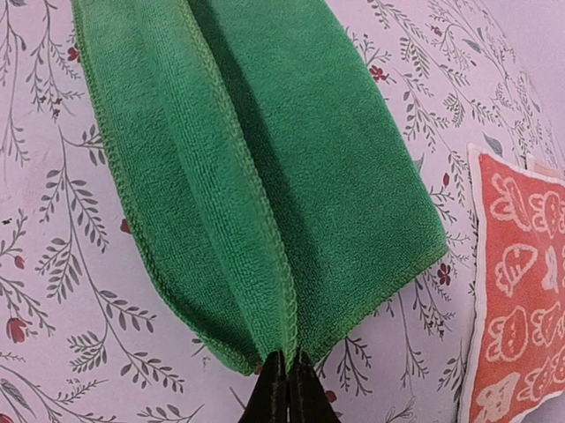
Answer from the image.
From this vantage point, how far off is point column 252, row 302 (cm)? ~11.9cm.
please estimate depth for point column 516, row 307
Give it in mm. ~189mm.
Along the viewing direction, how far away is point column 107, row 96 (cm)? ~11.8cm.
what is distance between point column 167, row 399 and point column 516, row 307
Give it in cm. ~25.7cm.
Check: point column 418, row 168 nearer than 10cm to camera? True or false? False.
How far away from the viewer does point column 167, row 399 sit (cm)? ~11.1cm.
